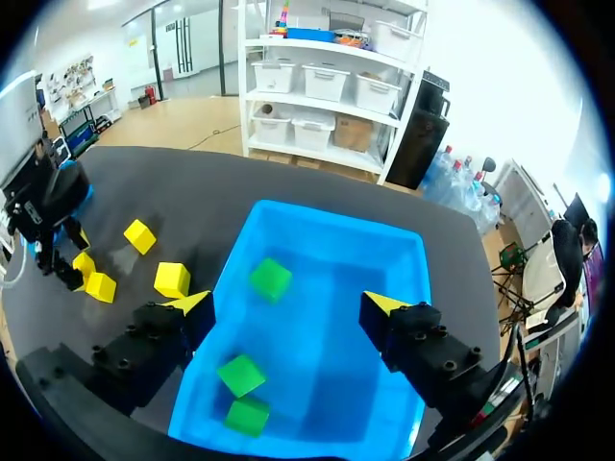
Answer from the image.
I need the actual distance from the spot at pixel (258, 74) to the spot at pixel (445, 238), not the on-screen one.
About 137.5 centimetres, straight-line.
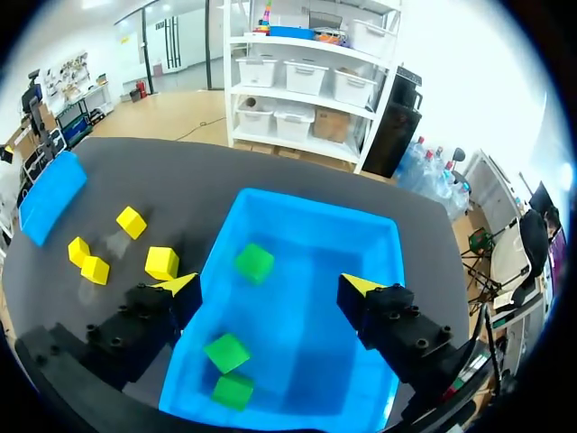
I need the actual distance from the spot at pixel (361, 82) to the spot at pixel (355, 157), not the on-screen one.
About 59.6 centimetres, straight-line.
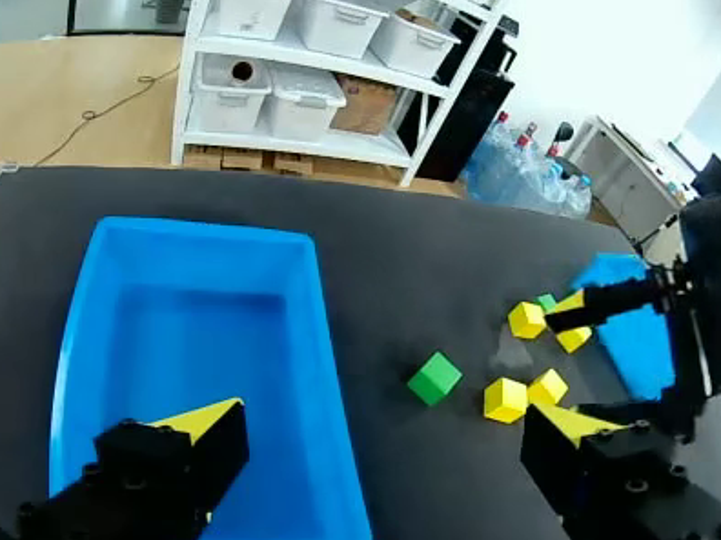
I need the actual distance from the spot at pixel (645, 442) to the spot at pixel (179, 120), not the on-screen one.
About 157.5 centimetres, straight-line.
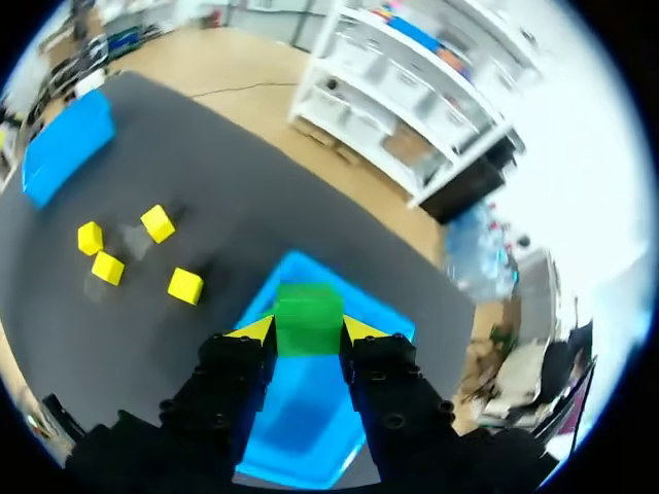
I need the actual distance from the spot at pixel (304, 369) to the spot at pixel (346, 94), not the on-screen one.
About 139.5 centimetres, straight-line.
